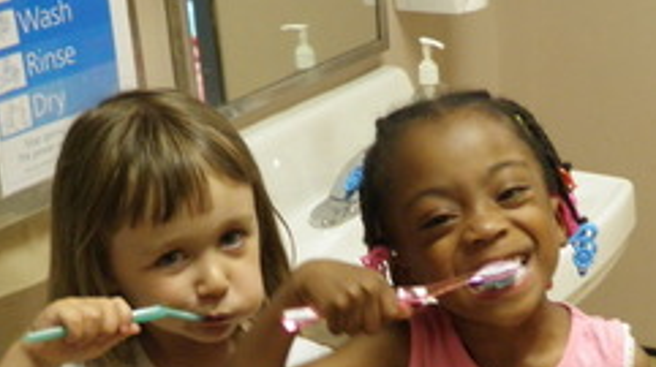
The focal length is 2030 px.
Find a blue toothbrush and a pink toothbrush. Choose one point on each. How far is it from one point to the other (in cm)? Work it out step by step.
Blue toothbrush: at (137, 316), depth ≈ 118.3 cm
Pink toothbrush: at (425, 292), depth ≈ 115.6 cm
Offset across the image ≈ 17.0 cm
Depth offset = 118.3 − 115.6 = 2.7 cm
Distance = √(offset across the image² + depth offset²) = √(17.0² + 2.7²) = 17.2 cm
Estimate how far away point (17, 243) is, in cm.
151.9
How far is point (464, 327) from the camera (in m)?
1.22
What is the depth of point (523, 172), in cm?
117.6
